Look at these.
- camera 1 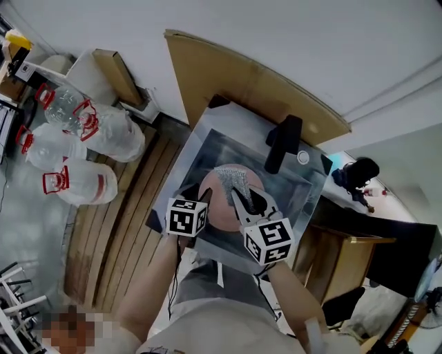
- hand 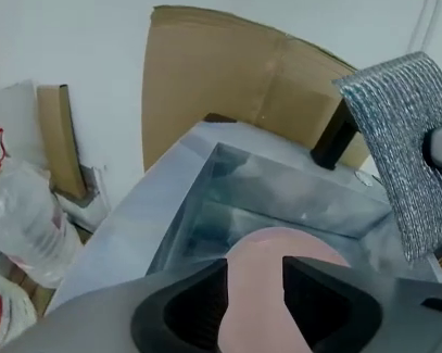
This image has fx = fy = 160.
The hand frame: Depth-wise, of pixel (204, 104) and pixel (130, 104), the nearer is pixel (204, 104).
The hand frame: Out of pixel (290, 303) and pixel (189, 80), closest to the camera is pixel (290, 303).
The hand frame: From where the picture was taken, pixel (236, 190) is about 29.1cm away.
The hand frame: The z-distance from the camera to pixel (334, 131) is 24.0cm.
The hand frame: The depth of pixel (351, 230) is 29.4cm.
